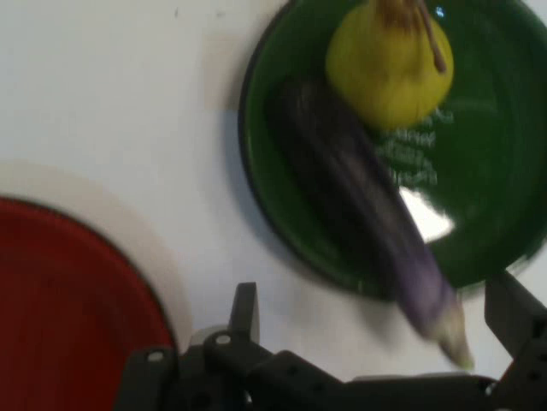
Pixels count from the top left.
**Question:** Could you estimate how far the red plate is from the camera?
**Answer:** About 328 mm

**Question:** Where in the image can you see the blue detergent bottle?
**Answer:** Not found

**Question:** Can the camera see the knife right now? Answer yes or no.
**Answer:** No

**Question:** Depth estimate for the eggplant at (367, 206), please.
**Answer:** About 312 mm

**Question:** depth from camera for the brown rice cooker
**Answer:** Can't see any brown rice cooker

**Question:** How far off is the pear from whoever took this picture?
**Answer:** About 309 mm

